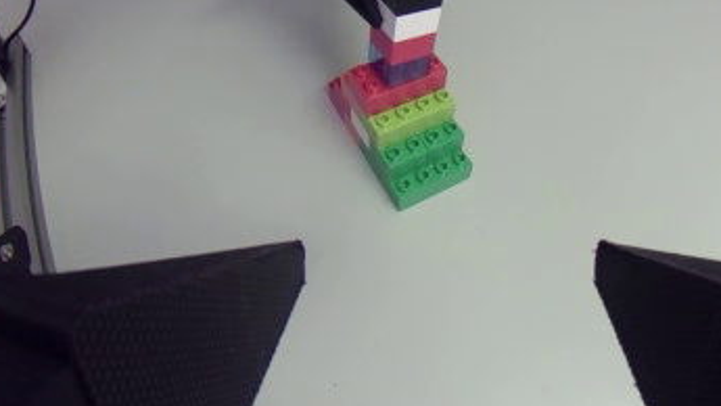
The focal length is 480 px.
Query: Could you estimate how far the point at (285, 294) is from the camera? Reply in plain English.
Result: From the lens, the point at (285, 294) is about 112mm away.
Query: Could you estimate how far the point at (59, 258) is from the camera? Reply in plain English.
Result: From the lens, the point at (59, 258) is about 340mm away.
Query: Could you estimate how far the point at (220, 277) is from the camera? Reply in plain English.
Result: From the lens, the point at (220, 277) is about 83mm away.
Query: Could you estimate how far the point at (502, 247) is from the camera? Reply in plain English.
Result: From the lens, the point at (502, 247) is about 334mm away.
Query: Could you estimate how far the point at (502, 32) is from the camera? Reply in plain English.
Result: From the lens, the point at (502, 32) is about 445mm away.
Query: Could you estimate how far the point at (333, 294) is from the camera? Reply in plain English.
Result: From the lens, the point at (333, 294) is about 325mm away.
Query: What's the distance from my viewpoint to the point at (408, 212)? Reply in plain English.
Result: From the lens, the point at (408, 212) is about 352mm away.
